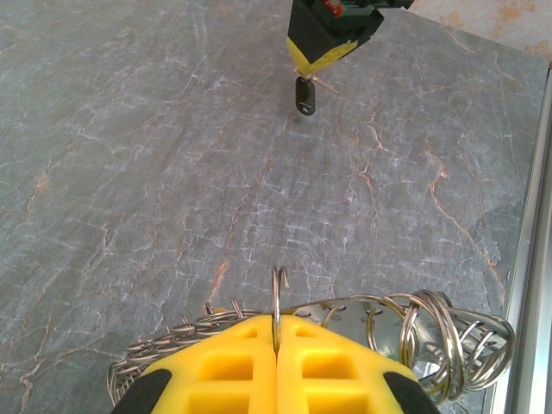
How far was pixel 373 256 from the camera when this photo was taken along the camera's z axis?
26.7cm

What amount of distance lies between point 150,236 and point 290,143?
0.159 m

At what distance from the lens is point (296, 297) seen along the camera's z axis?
0.240 m

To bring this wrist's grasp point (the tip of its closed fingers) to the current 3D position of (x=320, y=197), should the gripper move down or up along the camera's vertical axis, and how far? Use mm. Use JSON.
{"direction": "up", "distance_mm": 44}

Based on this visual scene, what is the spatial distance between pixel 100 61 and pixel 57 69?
1.78 inches

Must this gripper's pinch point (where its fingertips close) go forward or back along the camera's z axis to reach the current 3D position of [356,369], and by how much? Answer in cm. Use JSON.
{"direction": "back", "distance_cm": 2.9}

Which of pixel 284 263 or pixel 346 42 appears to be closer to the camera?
pixel 284 263

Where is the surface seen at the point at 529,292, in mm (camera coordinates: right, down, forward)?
(202, 67, 264)

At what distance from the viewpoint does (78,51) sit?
1.285 feet

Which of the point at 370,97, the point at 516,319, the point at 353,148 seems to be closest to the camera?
the point at 516,319

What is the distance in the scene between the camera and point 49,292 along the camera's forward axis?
0.738 feet

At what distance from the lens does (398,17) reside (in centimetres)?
53.0

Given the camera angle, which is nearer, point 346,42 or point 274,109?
point 346,42

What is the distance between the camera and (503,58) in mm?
482

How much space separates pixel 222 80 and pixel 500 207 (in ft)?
1.027

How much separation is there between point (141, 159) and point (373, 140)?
22.8 cm

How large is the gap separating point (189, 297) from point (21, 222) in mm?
143

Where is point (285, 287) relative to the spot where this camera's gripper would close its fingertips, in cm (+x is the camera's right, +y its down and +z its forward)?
(0.8, 2.3, 15.0)

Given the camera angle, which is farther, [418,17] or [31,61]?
[418,17]

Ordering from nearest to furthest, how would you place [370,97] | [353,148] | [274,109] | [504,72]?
[353,148] < [274,109] < [370,97] < [504,72]

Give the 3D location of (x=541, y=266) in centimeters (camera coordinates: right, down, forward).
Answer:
(22.4, 4.9, 27.9)

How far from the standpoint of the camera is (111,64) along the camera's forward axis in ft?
1.257

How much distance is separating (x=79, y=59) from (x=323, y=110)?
283 mm

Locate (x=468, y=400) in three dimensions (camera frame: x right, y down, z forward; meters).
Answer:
(0.124, 0.122, 0.212)

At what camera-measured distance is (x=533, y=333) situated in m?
0.244

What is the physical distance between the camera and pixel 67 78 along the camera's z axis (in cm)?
36.0

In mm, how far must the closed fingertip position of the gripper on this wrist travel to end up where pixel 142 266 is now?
177
